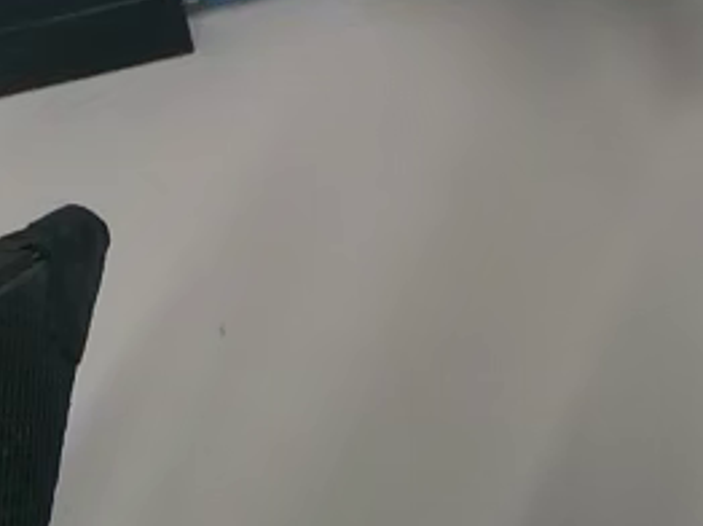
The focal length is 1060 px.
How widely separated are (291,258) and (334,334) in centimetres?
1.7

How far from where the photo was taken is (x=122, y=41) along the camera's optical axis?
210 mm

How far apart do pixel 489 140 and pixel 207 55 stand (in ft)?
0.20

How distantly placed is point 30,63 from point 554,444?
125 millimetres

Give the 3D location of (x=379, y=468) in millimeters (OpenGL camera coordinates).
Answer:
(5, -33, -173)

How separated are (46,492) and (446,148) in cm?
12.3

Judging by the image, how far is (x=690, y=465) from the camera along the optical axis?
0.549ft

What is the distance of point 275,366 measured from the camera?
0.18 meters

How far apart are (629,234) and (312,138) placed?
61 millimetres

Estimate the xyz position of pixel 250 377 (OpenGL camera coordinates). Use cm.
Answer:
(-1.7, -1.9, -18.0)

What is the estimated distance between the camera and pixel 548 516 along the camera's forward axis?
16.8 centimetres

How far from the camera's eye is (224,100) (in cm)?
20.6

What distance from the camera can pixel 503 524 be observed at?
0.550 ft

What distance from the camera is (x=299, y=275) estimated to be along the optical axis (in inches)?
7.43

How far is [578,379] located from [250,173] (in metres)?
0.07

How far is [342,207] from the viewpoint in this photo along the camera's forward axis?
19.4cm

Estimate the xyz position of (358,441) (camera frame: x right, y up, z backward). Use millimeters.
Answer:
(1, -29, -175)

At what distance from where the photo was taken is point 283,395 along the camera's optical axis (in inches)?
7.04
